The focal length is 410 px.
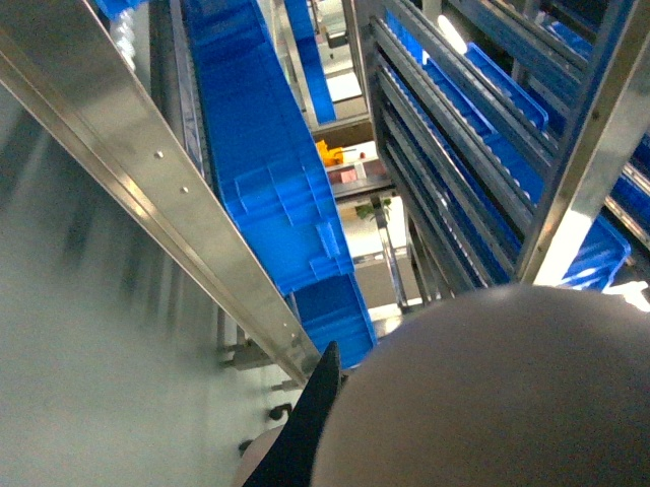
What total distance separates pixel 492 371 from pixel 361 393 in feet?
0.08

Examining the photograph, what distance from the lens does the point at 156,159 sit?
0.44 meters

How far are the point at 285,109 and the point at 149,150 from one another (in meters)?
0.33

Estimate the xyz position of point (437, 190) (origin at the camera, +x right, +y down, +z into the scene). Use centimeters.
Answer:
(33.3, -20.2, 132.6)

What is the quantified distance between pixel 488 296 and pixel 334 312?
0.89 metres

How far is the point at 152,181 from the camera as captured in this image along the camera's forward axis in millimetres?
459

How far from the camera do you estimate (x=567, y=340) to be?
69 mm

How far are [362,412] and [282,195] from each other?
59.4 cm

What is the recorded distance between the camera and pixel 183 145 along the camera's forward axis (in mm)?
460

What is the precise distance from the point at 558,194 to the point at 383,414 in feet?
2.08

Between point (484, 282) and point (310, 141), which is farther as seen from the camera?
point (484, 282)

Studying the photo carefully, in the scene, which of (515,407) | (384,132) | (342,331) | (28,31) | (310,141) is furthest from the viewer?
(384,132)

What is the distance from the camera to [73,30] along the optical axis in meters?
0.32

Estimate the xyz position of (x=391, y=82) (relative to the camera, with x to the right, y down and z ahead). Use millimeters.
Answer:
(190, -566, 1354)

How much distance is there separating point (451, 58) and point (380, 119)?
704 mm

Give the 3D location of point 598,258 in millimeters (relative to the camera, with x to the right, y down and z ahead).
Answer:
(563, 13, 863)

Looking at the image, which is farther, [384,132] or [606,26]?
[384,132]

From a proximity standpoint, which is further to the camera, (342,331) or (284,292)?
(342,331)

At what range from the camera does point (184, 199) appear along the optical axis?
0.49 m

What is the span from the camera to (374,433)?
72mm

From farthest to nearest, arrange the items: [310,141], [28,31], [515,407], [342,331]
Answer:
[342,331] → [310,141] → [28,31] → [515,407]

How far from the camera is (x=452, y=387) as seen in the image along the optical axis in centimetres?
6.9

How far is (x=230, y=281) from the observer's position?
658 millimetres
